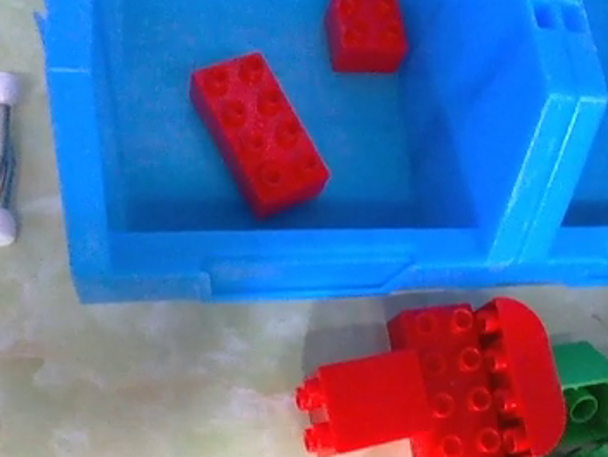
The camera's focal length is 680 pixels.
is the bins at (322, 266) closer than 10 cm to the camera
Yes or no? No
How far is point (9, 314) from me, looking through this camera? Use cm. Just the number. 25.9
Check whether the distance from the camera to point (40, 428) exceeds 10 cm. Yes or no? Yes
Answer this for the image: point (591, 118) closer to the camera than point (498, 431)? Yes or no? Yes
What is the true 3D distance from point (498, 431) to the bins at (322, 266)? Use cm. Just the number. 9.8
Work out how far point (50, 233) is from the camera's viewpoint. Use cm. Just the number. 27.3
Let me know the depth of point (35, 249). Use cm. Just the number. 27.0
